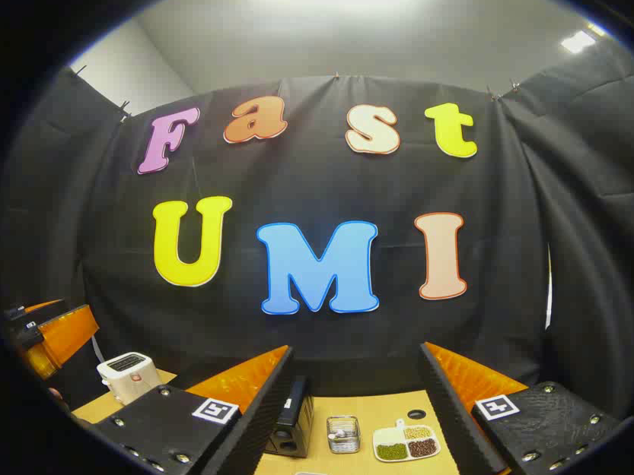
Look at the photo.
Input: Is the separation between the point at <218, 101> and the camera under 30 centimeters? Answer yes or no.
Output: No
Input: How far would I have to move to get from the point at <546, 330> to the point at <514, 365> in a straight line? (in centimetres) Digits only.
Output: 17.8
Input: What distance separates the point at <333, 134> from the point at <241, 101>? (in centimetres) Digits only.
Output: 40.4
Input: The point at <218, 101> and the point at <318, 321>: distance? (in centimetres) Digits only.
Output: 96.8
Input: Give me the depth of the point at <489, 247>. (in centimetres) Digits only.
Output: 61.6
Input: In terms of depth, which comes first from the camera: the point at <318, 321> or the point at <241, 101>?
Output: point at <318, 321>
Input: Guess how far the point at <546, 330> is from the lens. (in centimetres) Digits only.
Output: 45.5
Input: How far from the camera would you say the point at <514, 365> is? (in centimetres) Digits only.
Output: 49.1
